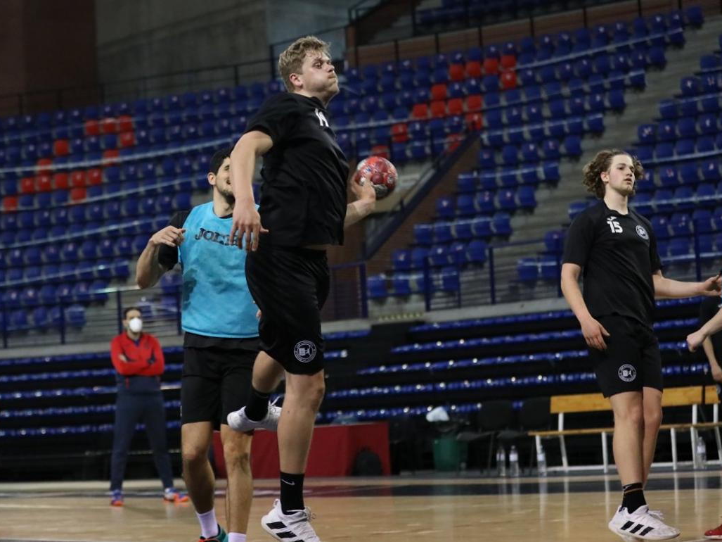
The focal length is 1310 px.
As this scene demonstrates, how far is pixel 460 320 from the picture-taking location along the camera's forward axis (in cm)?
1988

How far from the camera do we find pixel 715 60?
23.6 meters

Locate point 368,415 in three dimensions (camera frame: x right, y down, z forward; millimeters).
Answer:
(101, 2067, 18797)

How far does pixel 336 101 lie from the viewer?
2762 centimetres

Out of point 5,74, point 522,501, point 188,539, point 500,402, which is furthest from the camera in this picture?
point 5,74

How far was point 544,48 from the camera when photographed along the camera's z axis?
26.1m

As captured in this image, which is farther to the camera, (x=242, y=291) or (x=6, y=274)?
(x=6, y=274)

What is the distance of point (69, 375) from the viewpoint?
2237 cm

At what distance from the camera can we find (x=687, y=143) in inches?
856

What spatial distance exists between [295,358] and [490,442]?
1123cm

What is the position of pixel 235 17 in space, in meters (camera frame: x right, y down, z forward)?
(-3.07, -6.20, 32.24)

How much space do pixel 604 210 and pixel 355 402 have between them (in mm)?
12380

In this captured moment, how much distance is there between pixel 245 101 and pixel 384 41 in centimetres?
361

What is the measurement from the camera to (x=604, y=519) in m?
7.95

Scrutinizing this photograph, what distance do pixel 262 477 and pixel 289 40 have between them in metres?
16.2

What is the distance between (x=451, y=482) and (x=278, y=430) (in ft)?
29.4

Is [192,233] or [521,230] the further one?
[521,230]

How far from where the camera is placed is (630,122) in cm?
2395

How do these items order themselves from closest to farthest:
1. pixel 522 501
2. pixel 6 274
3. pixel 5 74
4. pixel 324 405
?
pixel 522 501 → pixel 324 405 → pixel 6 274 → pixel 5 74

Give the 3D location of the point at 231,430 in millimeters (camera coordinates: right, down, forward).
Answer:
(-636, 783, 6459)

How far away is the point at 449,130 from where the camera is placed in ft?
83.1

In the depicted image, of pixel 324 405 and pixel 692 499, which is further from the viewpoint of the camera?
pixel 324 405

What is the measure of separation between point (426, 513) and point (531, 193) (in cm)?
1399
